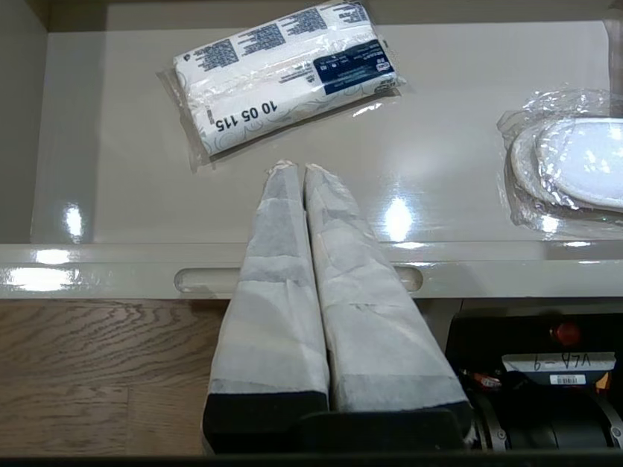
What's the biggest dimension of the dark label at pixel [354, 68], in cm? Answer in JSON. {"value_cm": 6.6}
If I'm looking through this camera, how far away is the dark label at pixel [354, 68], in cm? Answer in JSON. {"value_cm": 43.8}
